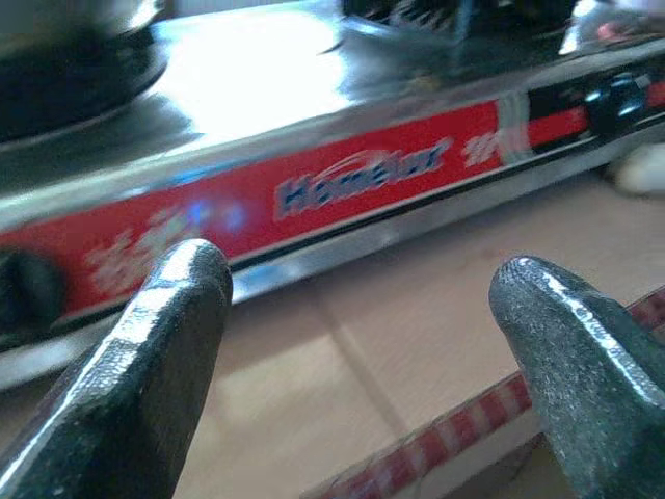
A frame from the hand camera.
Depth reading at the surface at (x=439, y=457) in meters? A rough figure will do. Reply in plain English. The camera is separated from the surface at (x=439, y=457) by 0.20 metres.
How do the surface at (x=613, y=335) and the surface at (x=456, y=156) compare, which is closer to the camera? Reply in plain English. Out of the surface at (x=613, y=335) and the surface at (x=456, y=156), closest to the camera is the surface at (x=613, y=335).
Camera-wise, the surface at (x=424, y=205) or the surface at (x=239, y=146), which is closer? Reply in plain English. Between the surface at (x=424, y=205) and the surface at (x=239, y=146), the lens is nearest to the surface at (x=239, y=146).
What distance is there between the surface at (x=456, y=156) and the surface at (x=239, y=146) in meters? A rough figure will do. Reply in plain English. As the crow flies, the surface at (x=456, y=156) to the surface at (x=239, y=146) is 0.14 metres.
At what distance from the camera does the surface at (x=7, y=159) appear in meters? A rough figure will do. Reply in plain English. Relative to the camera, the surface at (x=7, y=159) sits at a depth of 0.22 metres.
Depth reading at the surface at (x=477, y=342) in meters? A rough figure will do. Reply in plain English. Measured from the camera, the surface at (x=477, y=342) is 0.24 metres away.
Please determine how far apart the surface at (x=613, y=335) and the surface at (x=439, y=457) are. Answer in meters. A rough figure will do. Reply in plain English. The surface at (x=439, y=457) lies at a distance from the surface at (x=613, y=335) of about 0.16 metres.
